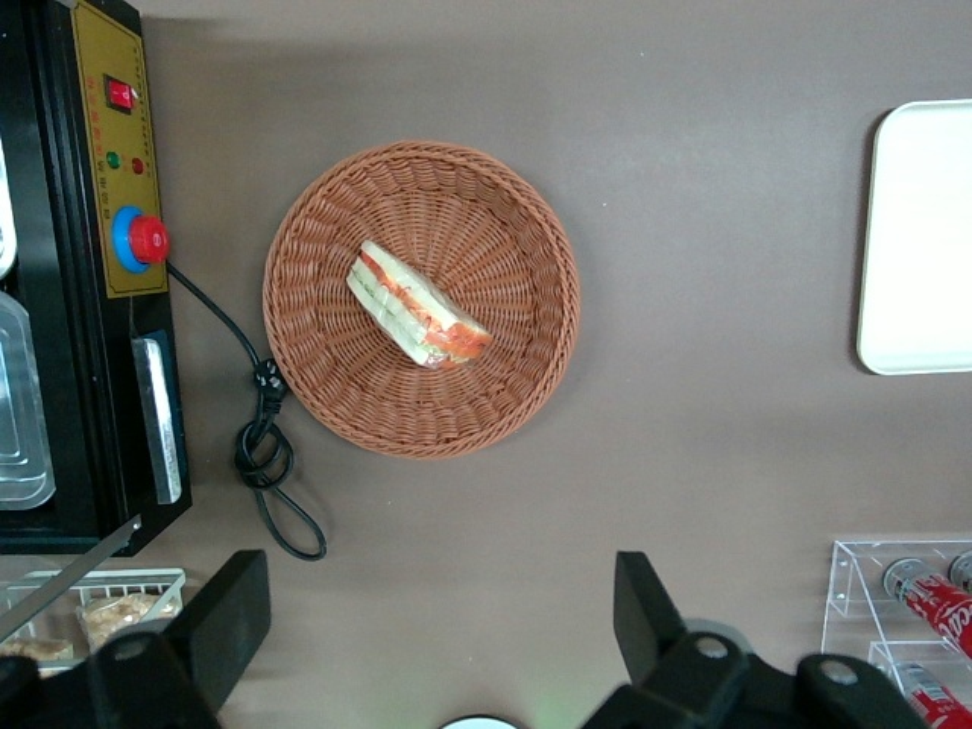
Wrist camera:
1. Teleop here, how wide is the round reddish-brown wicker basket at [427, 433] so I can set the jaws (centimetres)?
29.1 cm
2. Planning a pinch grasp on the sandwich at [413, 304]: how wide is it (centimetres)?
5.5 cm
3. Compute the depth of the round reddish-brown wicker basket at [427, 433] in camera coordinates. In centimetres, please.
58.9 cm
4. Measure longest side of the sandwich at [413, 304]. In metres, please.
0.141 m
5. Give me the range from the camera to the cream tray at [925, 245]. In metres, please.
0.590 m
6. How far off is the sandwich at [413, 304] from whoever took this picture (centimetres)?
49.3 cm
